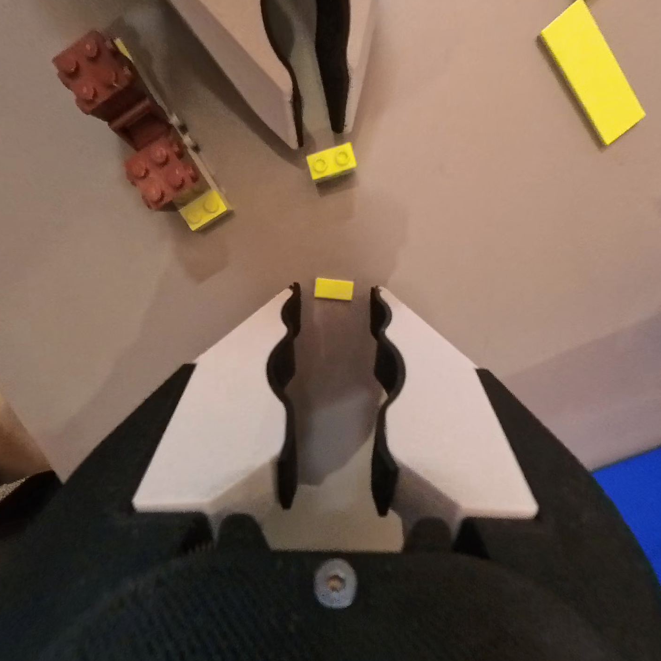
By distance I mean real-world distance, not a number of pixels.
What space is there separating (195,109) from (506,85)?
11.7 centimetres

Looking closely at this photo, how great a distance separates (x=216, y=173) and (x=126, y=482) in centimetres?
12.0

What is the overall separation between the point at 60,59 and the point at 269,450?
125 mm

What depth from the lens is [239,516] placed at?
61 millimetres

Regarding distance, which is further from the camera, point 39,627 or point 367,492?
point 367,492

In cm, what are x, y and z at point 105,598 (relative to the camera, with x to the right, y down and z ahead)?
(-3.1, 3.7, 5.3)

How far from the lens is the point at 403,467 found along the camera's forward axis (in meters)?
0.069

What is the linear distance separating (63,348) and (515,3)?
8.85 inches

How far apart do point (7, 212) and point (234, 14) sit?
12.7 cm

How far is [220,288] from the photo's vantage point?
16.1 centimetres

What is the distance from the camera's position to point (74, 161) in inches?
5.79

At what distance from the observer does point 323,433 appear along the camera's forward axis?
0.180 metres

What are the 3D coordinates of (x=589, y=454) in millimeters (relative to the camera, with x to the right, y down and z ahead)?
(127, 60, 182)

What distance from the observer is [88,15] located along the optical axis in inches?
5.23

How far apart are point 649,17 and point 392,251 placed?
0.121 metres

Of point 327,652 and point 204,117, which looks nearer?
point 327,652

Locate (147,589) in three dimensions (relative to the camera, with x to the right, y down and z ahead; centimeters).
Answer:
(-2.4, 3.4, 5.0)

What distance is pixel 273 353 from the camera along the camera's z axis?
3.84 inches

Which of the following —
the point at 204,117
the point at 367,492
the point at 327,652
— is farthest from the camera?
the point at 367,492

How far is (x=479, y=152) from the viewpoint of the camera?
0.144 meters

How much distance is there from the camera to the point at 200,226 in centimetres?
14.5

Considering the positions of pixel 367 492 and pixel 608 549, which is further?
pixel 367 492

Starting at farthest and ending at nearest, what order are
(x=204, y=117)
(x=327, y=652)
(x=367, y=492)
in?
(x=367, y=492), (x=204, y=117), (x=327, y=652)
